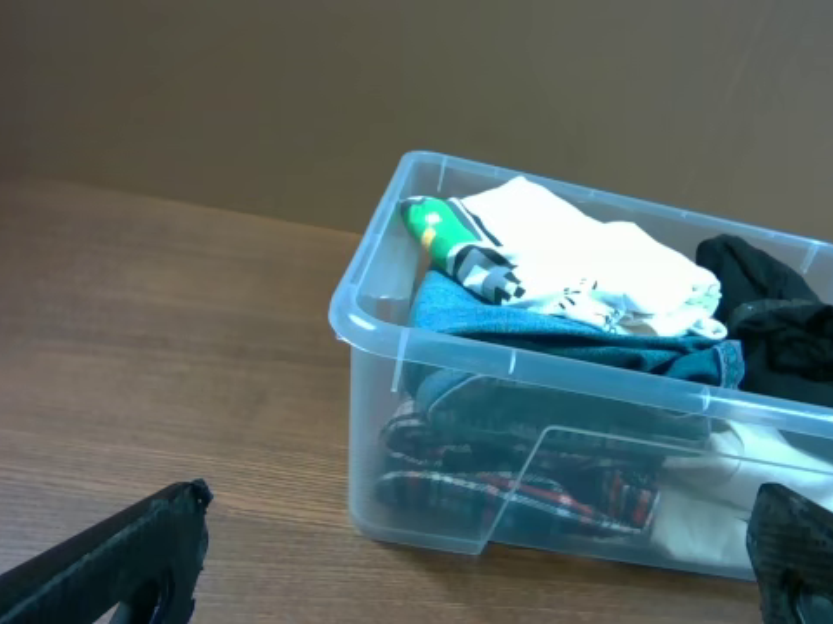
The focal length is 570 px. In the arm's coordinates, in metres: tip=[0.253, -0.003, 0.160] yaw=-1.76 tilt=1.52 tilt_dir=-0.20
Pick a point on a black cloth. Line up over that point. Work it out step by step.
Black cloth: pixel (830, 356)
Spot straight below the gripper: below the picture
Error right in the picture ≈ 0.222 m
Error up in the picture ≈ 0.206 m
Picture right, in the arm's axes = (cos(yaw), sin(yaw)) = (cos(-1.76), sin(-1.76)) = (-0.188, -0.982)
Picture up, in the arm's axes = (-sin(yaw), cos(yaw)) = (0.982, -0.188)
Move = error right × picture right + error up × picture up = 0.222 × (-0.188, -0.982) + 0.206 × (0.982, -0.188) = (0.161, -0.257) m
Goal = tip + move = (0.253, -0.003) + (0.161, -0.257) = (0.414, -0.260) m
Length of the move = √(0.161² + (-0.257)²) = 0.303 m
Lined up to begin with (within 0.02 m)? 0.303 ≥ 0.02, so no
